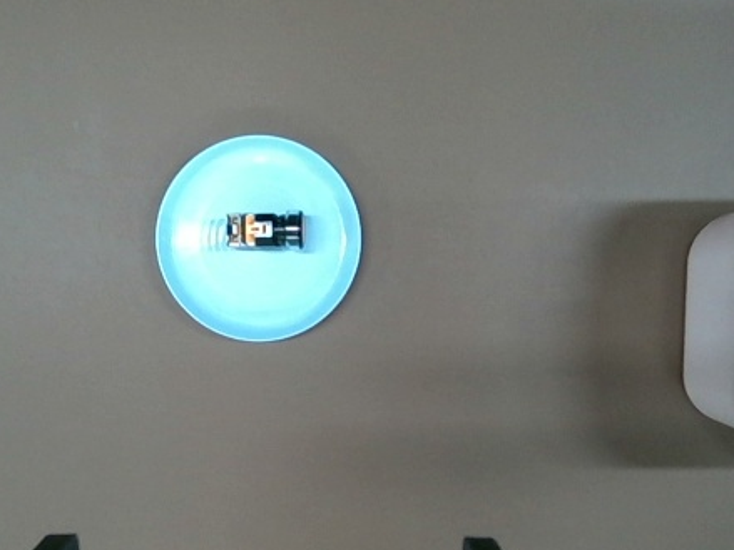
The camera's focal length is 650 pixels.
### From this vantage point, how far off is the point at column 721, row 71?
65.6 cm.

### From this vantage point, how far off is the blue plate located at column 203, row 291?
58.9 cm.

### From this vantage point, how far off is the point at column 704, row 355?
59.7 cm.

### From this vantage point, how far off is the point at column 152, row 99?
59.4 cm.

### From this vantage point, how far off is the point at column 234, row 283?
59.3 cm.

